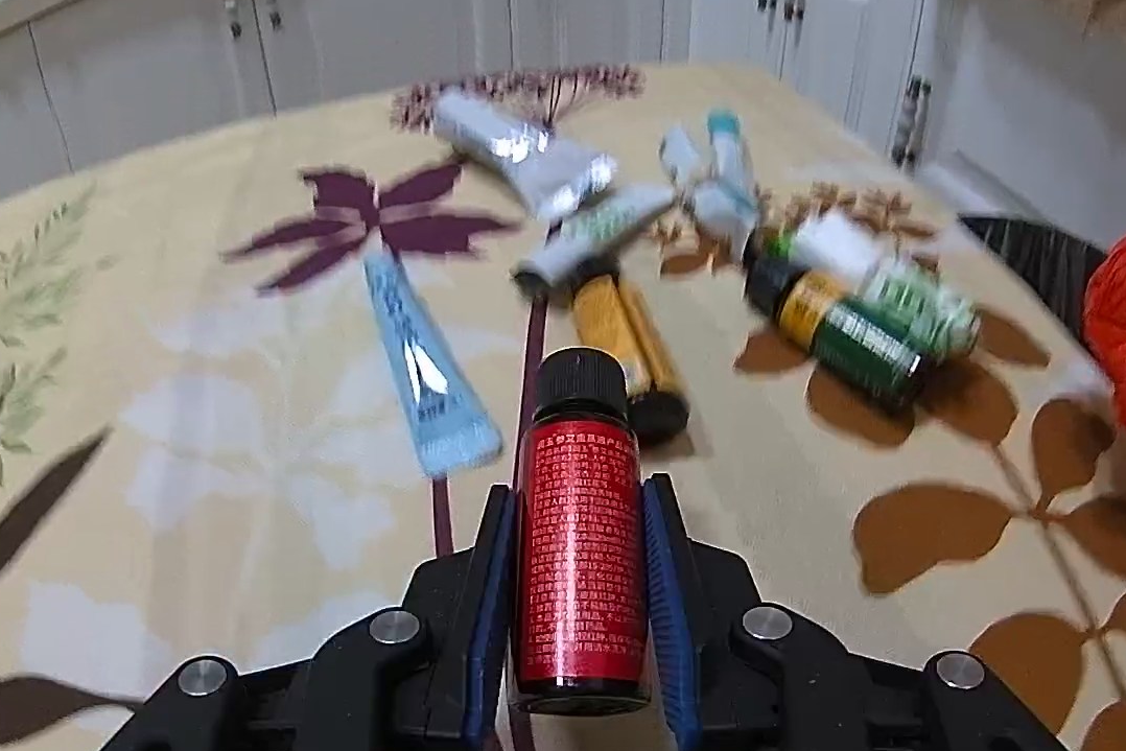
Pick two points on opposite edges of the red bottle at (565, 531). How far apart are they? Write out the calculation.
Actual span ~ 2.1 cm
Edge pixels: (519, 531), (642, 531)
Span in pixels = 642 - 519 = 123 px
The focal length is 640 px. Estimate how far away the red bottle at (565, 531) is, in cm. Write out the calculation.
Depth = focal length * actual span / span in pixels = 640 * 2.1 / 123 = 10.9 cm
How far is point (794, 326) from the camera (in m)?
0.203
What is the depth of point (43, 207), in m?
0.328
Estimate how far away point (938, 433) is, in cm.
17.8
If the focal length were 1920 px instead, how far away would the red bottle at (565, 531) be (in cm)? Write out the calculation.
Depth = focal length * actual span / span in pixels = 1920 * 2.1 / 123 = 32.8 cm
